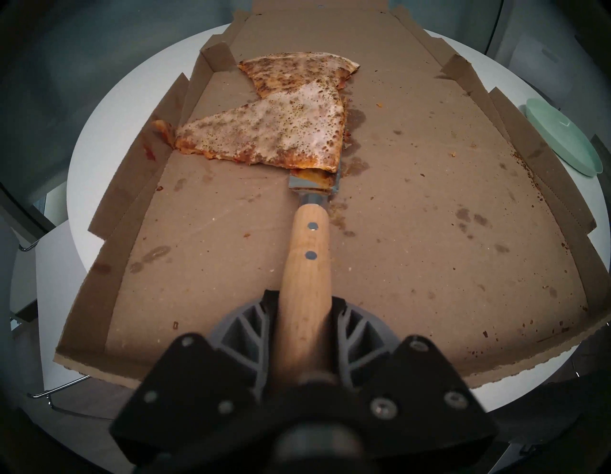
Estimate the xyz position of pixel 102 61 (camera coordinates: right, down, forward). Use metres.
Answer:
(-0.548, -0.472, 0.466)

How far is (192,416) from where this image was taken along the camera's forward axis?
4.8 centimetres

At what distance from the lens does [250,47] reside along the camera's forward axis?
0.391 meters

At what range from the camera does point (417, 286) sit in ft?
0.529

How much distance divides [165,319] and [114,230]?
0.084 meters

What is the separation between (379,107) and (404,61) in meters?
0.196

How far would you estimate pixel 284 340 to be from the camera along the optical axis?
0.096 meters

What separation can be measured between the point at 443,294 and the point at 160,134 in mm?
295

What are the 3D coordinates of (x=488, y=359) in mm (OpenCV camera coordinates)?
(123, 83, 132)

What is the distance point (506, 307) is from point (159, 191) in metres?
0.309

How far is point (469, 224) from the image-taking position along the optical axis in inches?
7.44

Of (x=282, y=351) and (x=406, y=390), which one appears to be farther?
(x=282, y=351)

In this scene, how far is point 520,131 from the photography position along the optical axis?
0.246 metres

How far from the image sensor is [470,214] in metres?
0.195

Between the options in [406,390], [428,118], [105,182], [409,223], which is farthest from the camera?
[428,118]

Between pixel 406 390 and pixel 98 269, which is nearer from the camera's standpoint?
pixel 406 390

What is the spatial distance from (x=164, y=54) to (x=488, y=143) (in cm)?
61.3

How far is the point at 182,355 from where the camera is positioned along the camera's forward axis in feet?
0.224

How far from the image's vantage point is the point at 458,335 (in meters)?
0.143

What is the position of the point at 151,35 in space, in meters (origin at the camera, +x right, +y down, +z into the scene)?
(-0.419, -0.549, 0.497)

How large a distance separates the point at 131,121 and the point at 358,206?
320 mm

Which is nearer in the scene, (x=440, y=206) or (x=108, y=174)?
(x=440, y=206)

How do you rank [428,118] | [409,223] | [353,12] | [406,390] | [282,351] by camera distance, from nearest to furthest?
[406,390] < [282,351] < [409,223] < [428,118] < [353,12]
